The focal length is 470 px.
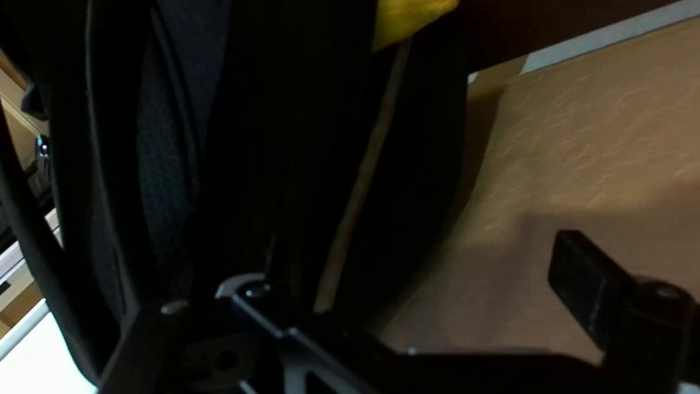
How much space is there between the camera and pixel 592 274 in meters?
0.14

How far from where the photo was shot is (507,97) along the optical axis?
1.137ft

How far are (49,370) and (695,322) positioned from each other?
58.4 cm

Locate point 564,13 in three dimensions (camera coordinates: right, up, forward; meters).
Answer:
(0.134, 0.115, 0.300)

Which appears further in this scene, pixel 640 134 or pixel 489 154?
pixel 489 154

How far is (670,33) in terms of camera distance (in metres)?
0.28

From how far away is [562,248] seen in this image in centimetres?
15.5

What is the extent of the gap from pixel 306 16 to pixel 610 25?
0.654 feet

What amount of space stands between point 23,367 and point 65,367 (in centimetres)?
12.9

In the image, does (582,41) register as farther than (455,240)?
Yes

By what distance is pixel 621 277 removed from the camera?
0.421 ft

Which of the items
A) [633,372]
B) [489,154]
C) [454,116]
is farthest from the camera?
[489,154]

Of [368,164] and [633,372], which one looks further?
[368,164]

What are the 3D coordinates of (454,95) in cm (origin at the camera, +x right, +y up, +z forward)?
(5.9, 5.7, 26.6)

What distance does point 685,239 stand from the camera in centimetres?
18.9

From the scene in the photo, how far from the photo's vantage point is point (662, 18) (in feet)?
0.92

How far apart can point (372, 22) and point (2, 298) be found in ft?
5.98

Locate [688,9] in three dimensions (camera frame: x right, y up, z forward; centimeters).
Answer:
(19.2, 10.6, 27.2)

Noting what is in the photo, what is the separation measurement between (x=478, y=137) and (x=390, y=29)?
131mm

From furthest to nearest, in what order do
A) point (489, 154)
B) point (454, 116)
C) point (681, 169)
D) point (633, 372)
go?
point (489, 154) > point (454, 116) > point (681, 169) > point (633, 372)

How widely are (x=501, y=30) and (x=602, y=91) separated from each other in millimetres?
80

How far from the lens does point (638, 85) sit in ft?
0.88

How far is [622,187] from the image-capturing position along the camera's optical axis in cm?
22.6
